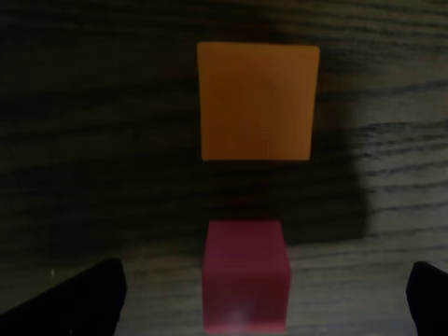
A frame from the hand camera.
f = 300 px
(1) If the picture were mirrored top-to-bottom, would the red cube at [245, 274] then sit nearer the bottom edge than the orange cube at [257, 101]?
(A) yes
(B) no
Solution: B
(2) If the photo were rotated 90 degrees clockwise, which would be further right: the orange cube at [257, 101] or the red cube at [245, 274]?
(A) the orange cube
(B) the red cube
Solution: A
